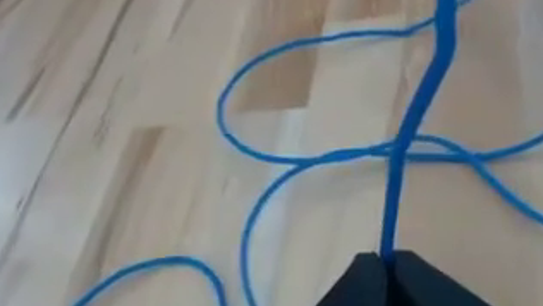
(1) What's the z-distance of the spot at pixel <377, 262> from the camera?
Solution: It's 9.7 centimeters away.
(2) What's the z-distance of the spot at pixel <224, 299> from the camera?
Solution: It's 19.6 centimeters away.
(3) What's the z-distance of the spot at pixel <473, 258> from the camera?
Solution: It's 17.2 centimeters away.
